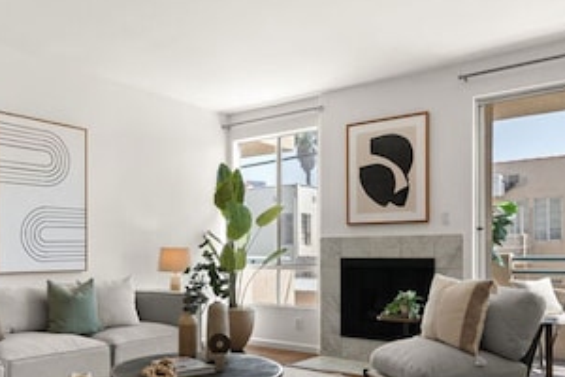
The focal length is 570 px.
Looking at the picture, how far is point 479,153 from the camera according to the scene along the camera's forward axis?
5.13 metres

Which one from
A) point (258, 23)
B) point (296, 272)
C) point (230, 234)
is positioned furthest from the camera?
point (296, 272)

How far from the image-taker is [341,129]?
579cm

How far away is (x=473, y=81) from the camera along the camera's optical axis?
5118 mm

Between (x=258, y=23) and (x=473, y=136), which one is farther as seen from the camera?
(x=473, y=136)

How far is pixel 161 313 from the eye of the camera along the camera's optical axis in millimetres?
4677

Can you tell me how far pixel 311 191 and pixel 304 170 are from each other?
248mm

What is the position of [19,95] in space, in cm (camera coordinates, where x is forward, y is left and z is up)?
(443, 211, 75)

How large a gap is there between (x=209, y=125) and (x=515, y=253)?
11.0 ft

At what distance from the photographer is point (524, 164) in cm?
515

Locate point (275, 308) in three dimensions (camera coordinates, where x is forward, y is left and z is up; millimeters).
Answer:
(6140, 89, -1311)

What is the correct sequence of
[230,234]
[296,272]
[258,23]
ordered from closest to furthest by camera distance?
[258,23] → [230,234] → [296,272]

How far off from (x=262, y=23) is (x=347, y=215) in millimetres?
2228

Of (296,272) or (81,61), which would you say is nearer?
(81,61)

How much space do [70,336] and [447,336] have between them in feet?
8.08

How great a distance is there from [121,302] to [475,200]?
3.09 metres

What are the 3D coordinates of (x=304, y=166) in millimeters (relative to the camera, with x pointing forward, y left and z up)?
(6245, -206, 217)

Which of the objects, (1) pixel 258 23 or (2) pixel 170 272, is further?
(2) pixel 170 272

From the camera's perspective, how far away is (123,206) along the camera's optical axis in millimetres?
5238

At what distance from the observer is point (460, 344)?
3232 mm

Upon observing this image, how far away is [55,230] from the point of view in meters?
4.54

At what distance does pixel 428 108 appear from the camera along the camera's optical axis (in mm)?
5320

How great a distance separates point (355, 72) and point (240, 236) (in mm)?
1800
